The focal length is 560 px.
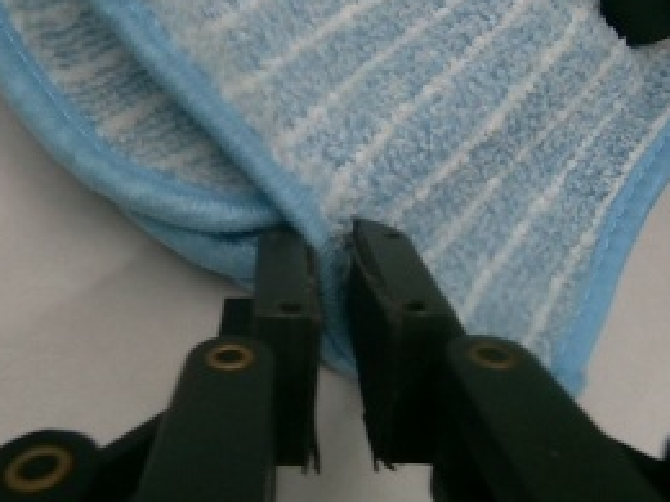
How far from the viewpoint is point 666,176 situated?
0.158 m

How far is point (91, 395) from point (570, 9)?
15.9cm

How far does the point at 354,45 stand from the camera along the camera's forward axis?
0.408ft

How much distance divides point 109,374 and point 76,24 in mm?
64

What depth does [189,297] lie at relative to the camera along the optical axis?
10.7cm

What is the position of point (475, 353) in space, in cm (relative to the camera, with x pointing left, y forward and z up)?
(-1.7, 7.1, -1.3)

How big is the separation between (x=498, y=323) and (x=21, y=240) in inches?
3.73

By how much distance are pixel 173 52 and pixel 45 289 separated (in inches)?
2.00

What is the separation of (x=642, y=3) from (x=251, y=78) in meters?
0.117

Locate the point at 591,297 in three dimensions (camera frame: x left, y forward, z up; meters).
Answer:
(-0.053, 0.125, -0.010)

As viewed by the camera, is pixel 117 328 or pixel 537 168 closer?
pixel 117 328

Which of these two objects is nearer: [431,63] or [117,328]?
[117,328]

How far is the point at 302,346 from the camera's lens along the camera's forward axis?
7.3 cm

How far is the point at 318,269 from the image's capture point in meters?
0.092

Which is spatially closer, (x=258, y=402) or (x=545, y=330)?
(x=258, y=402)

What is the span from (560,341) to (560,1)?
0.101m

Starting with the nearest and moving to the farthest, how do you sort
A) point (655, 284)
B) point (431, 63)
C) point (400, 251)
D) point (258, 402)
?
point (258, 402) < point (400, 251) < point (431, 63) < point (655, 284)

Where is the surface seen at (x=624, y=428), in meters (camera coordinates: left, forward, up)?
(-0.062, 0.129, -0.038)

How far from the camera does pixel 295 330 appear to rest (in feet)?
0.238

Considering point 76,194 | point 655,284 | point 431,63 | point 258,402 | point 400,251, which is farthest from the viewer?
point 655,284

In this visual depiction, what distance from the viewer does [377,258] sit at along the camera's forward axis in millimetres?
87

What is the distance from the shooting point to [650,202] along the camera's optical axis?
150 millimetres

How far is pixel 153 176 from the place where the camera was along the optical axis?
8.7cm
